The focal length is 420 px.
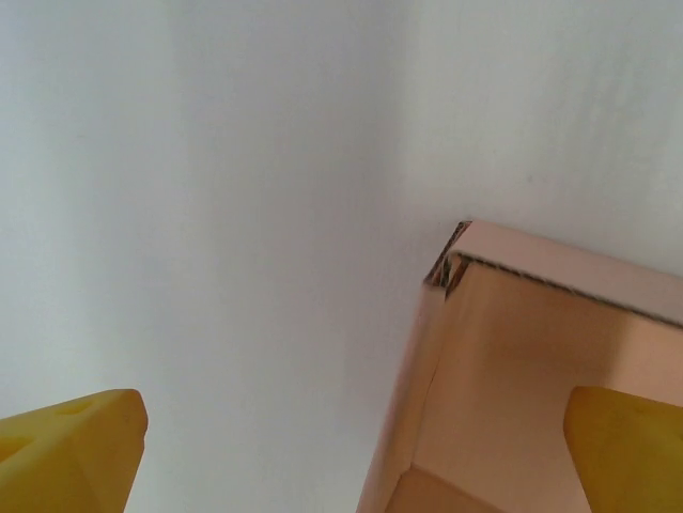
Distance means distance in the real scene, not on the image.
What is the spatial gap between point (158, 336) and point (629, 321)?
0.669 feet

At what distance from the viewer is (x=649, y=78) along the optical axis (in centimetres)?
9.2

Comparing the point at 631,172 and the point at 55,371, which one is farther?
the point at 55,371

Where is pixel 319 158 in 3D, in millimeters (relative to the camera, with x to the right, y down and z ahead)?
(-7, -32, 139)

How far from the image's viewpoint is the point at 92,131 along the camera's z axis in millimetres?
192

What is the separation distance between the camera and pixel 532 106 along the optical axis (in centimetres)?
10.5

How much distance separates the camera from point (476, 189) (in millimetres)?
118

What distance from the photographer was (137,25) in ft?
0.522

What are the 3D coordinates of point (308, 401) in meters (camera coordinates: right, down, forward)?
(-0.014, 0.062, 0.179)

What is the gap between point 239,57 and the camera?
142 mm

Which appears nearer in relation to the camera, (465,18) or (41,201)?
(465,18)

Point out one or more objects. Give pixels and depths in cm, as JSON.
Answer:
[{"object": "paper box", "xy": [513, 364], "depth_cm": 12.8}, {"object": "bare white table", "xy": [215, 214], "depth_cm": 17.1}]

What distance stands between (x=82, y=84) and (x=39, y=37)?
0.105 feet

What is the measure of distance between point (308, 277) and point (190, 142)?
0.234ft

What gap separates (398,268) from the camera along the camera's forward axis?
0.453 feet

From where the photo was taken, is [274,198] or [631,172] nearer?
[631,172]

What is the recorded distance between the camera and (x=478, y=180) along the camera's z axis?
0.383 ft
